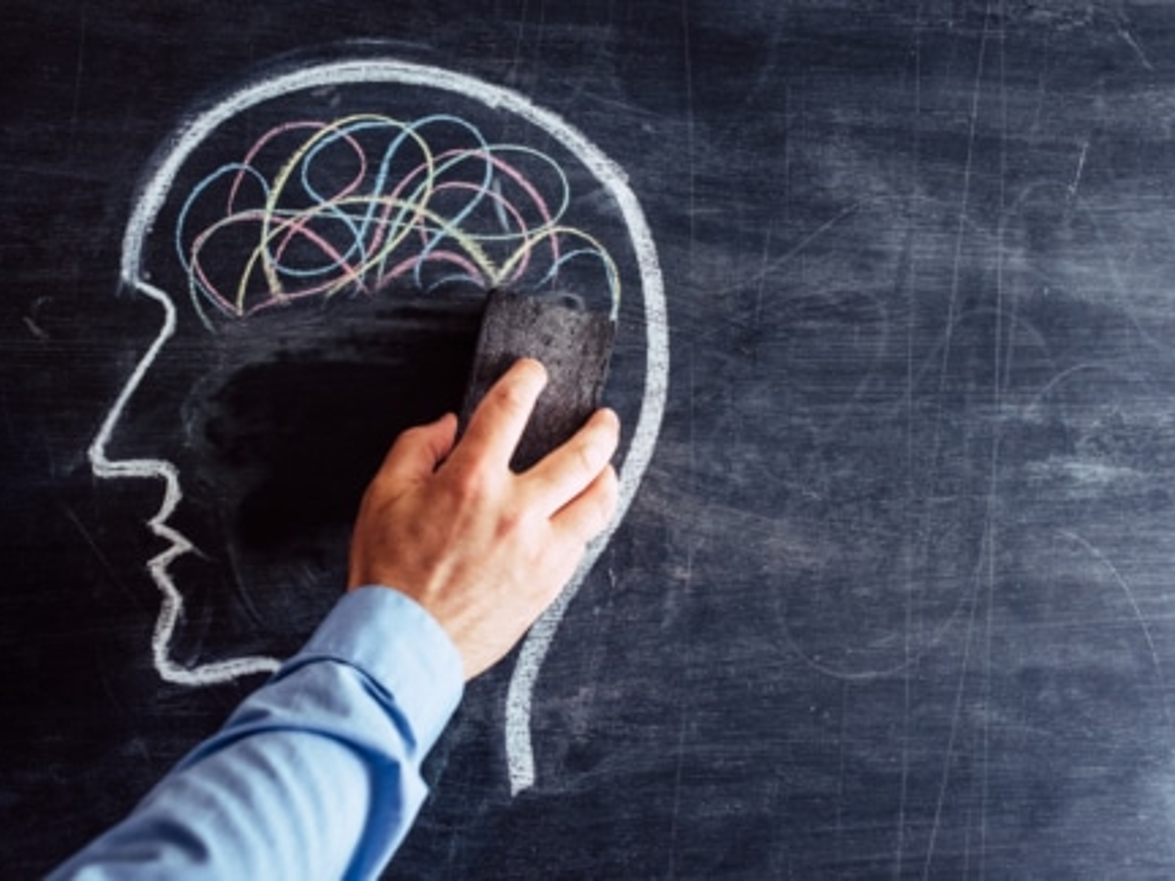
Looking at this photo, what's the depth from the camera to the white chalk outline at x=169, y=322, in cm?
86 cm

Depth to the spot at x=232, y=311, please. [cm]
86 cm

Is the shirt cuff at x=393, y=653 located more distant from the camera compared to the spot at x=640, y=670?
no

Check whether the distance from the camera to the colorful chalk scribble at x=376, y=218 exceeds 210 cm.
no

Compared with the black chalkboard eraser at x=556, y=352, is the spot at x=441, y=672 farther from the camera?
no

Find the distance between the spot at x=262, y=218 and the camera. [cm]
87 cm

